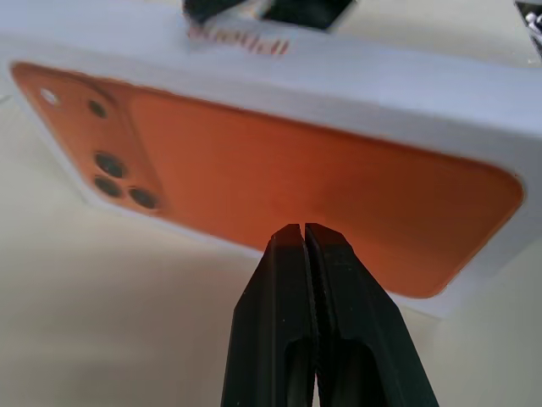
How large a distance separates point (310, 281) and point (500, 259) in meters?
0.06

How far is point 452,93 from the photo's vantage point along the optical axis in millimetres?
72

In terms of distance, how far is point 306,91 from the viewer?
0.08 m

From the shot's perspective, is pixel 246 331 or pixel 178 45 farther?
pixel 178 45

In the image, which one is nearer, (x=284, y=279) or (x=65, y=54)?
(x=284, y=279)

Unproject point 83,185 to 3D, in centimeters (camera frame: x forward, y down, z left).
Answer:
(15.4, -0.9, 8.7)

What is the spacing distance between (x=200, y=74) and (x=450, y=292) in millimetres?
108

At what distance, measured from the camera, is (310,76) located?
8.2 cm

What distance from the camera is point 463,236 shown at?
92 millimetres

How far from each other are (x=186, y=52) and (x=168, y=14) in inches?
0.81

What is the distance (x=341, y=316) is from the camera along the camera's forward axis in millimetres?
60

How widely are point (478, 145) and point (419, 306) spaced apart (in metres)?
0.09

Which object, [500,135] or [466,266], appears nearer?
[500,135]

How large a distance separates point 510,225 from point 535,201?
0.01 meters

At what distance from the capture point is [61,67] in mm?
100

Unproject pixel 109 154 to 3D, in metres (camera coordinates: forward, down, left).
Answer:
(0.127, -0.019, 0.062)

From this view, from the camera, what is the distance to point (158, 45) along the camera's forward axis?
91 mm

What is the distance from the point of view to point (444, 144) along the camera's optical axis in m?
0.07

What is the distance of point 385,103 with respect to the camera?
0.07 m

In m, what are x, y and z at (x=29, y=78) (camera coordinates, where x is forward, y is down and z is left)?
(0.107, -0.041, 0.079)

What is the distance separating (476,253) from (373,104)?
0.180 ft
